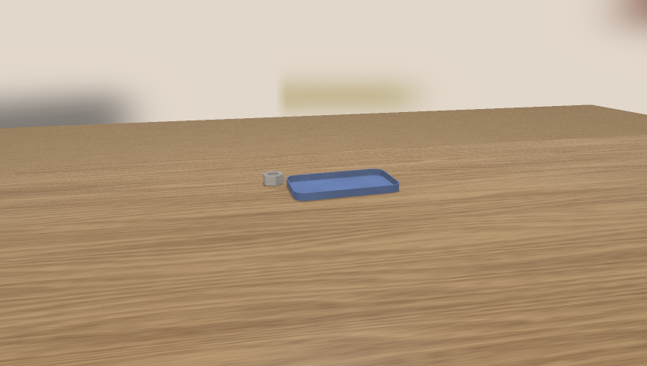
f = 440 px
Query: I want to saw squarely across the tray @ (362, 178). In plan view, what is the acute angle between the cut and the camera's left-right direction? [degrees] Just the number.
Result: 76
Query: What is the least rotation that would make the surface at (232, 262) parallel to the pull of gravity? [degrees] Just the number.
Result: 90
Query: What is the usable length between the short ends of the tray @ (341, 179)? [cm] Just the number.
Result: 17.5
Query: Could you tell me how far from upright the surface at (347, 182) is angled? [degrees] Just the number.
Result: 90
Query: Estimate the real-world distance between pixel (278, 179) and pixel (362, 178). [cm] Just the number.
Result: 14.9
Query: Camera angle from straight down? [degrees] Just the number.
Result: 72
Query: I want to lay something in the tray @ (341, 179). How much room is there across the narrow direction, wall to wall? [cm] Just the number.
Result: 9.7
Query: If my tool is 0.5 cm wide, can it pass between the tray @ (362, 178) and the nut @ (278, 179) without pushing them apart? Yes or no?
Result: yes
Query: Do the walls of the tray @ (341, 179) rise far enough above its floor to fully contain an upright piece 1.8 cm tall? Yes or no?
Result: no
